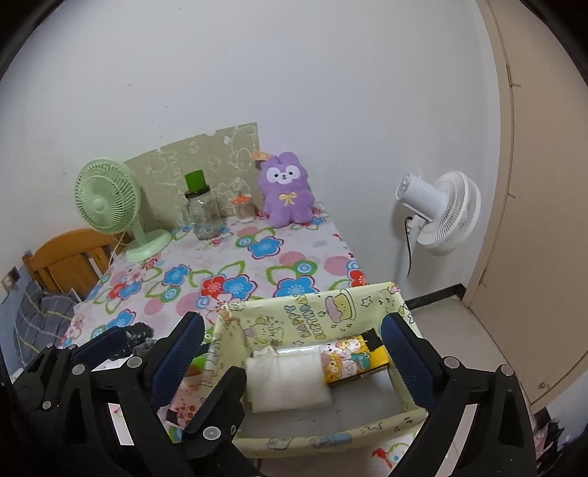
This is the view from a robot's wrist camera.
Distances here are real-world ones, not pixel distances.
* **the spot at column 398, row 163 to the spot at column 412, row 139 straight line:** 109 mm
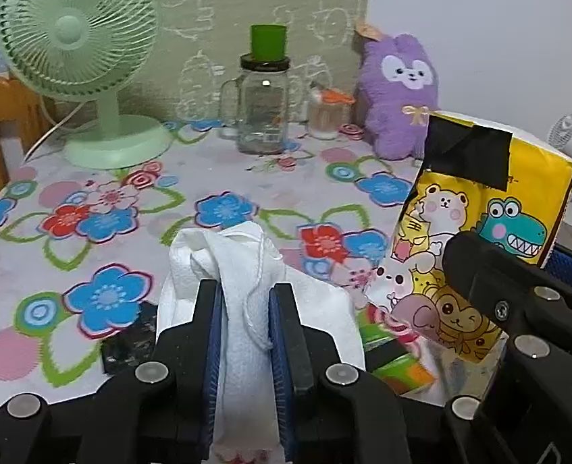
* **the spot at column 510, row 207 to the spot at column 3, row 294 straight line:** 405 mm
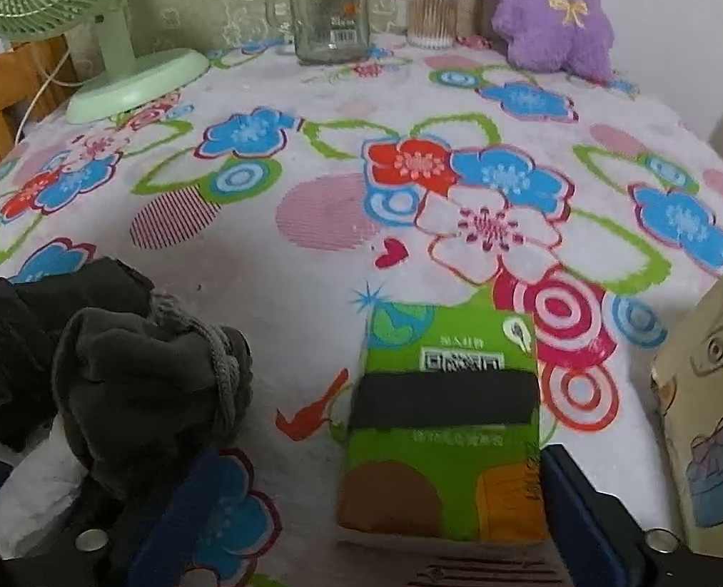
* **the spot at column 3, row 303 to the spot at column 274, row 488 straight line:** 123 mm
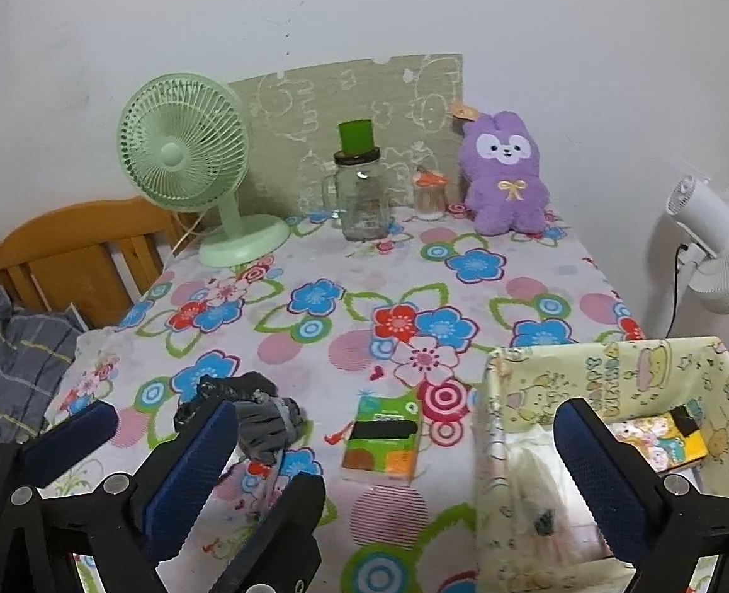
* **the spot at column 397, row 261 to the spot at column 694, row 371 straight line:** 405 mm
